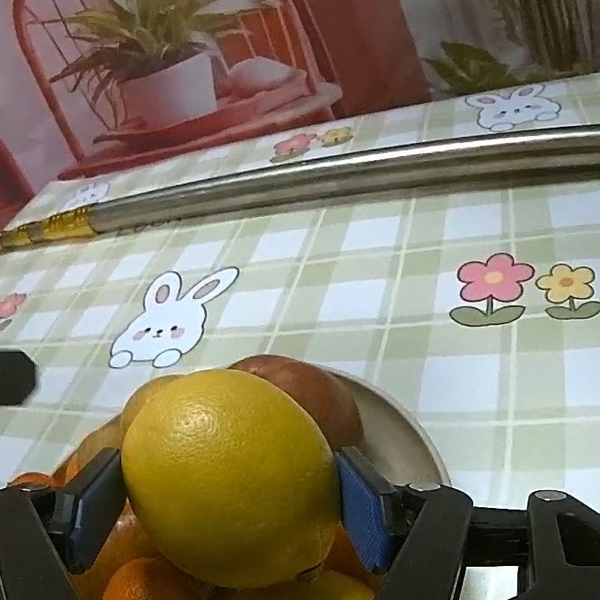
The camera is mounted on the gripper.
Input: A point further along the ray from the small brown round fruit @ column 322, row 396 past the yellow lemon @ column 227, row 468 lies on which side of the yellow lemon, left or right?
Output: left
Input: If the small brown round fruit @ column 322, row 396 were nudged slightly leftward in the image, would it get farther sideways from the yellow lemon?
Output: no
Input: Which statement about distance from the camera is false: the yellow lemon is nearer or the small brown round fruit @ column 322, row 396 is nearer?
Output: the small brown round fruit is nearer
